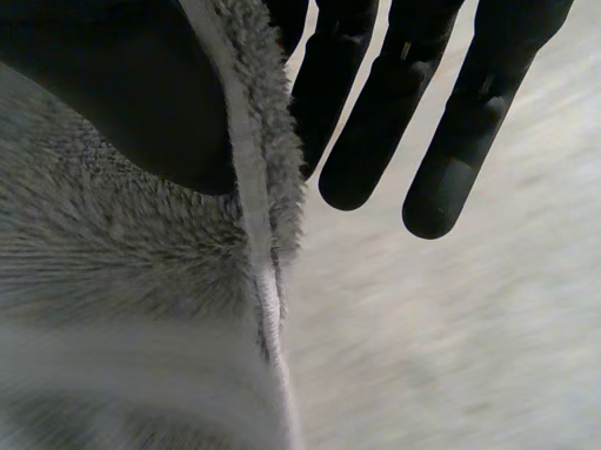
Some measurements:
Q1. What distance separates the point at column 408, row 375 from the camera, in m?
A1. 0.335 m

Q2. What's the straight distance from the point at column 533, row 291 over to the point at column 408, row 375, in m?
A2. 0.105 m

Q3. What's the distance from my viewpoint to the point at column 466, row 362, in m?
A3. 0.332 m

